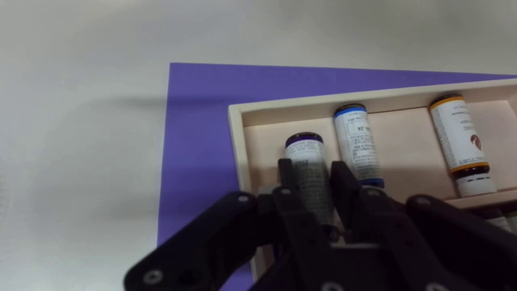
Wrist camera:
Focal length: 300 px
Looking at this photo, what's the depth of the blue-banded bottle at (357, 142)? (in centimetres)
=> 20.3 cm
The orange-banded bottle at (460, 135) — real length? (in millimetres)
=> 77 mm
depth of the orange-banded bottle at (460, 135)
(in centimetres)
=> 21.8 cm
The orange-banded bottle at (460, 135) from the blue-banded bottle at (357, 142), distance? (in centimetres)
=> 8.3 cm
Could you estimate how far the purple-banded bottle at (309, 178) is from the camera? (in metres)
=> 0.171 m
